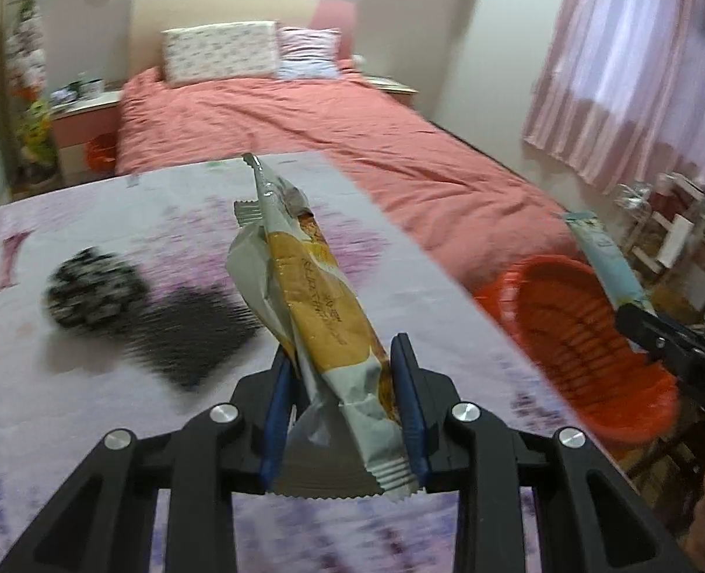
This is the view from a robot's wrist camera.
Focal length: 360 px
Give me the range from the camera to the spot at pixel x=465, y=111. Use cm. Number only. 274.1
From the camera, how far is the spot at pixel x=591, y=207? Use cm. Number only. 208.6
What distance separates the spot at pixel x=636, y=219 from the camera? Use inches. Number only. 60.5
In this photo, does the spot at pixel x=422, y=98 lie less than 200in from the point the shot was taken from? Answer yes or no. Yes.
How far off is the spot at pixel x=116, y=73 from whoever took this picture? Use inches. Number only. 57.8
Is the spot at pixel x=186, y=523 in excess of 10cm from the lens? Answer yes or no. No.
